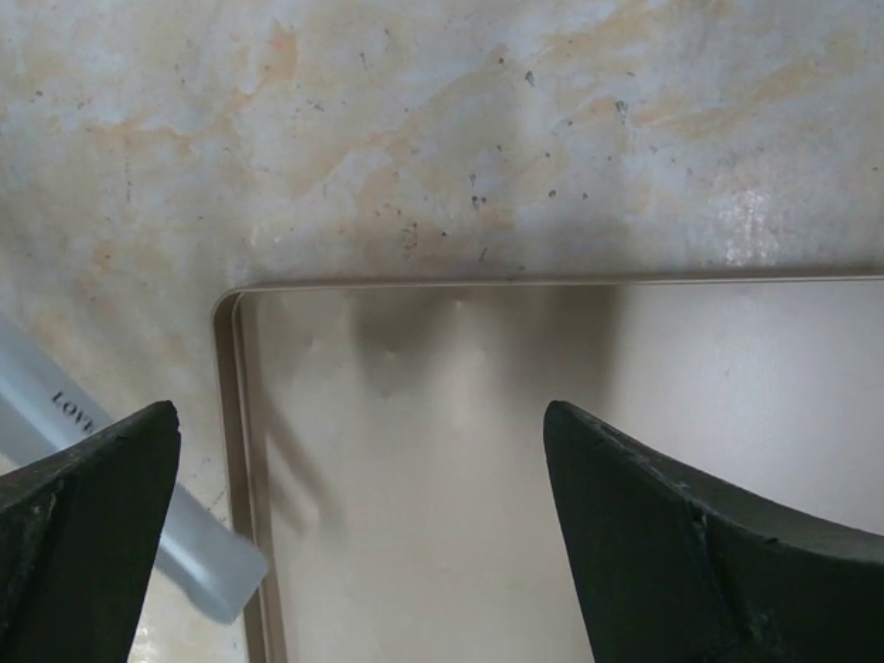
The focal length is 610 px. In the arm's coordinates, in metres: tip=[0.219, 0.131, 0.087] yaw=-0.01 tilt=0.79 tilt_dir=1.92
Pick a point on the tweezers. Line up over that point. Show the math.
Tweezers: pixel (34, 373)
Where the gripper would land: (435, 358)
Gap right in the image ≈ -0.139 m
Gap up in the image ≈ -0.007 m
Image right, in the arm's axes = (cos(yaw), sin(yaw)) = (cos(-0.01), sin(-0.01)) = (1.000, -0.010)
Image up, in the arm's axes = (-sin(yaw), cos(yaw)) = (0.010, 1.000)
Move = gap right × image right + gap up × image up = -0.139 × (1.000, -0.010) + (-0.007) × (0.010, 1.000) = (-0.139, -0.006) m
Goal = tip + move = (0.219, 0.131) + (-0.139, -0.006) = (0.080, 0.125) m
Length of the move = √((-0.139)² + (-0.006)²) = 0.139 m
Lined up before moving (within 0.02 m)? 0.139 ≥ 0.02, so no
